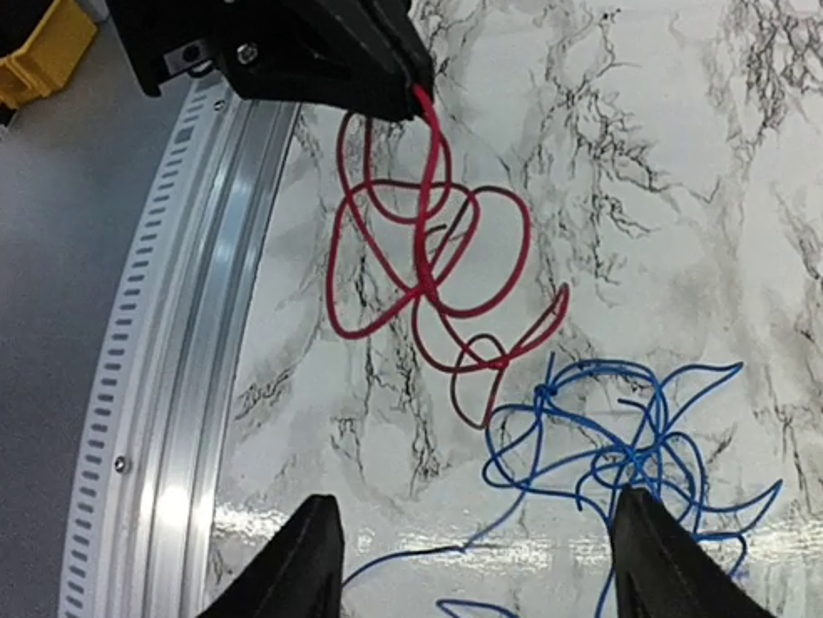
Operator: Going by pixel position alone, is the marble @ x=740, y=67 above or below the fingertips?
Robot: above
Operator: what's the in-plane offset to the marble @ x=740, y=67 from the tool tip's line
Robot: right 15.8 centimeters, then up 3.9 centimeters
